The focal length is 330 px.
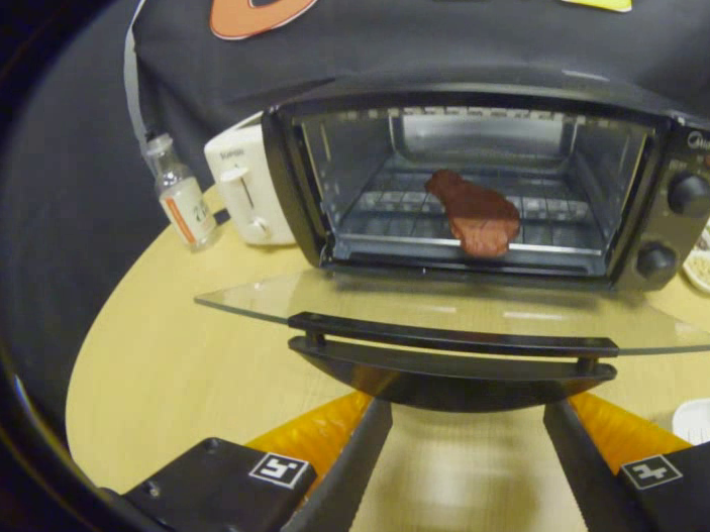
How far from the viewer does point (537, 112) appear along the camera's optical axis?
153 millimetres

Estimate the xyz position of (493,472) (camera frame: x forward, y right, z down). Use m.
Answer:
(0.155, 0.073, 0.156)

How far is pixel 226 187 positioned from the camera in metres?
0.353

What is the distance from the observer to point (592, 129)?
9.49 inches

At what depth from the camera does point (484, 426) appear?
18.5 cm

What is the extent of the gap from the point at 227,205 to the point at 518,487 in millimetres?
427

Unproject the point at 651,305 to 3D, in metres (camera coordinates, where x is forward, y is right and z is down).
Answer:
(0.210, 0.273, 0.046)

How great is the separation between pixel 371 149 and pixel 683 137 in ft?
1.030

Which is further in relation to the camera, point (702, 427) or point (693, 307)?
point (693, 307)

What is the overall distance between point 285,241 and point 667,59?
0.709 metres

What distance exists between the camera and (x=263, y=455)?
3.19 inches

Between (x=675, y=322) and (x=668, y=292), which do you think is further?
(x=668, y=292)

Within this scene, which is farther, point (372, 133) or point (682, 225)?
point (372, 133)

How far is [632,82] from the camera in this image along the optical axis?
306 millimetres

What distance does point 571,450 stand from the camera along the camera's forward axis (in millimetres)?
80

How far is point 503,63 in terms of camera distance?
15.31 inches

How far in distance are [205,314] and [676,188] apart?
0.459 metres
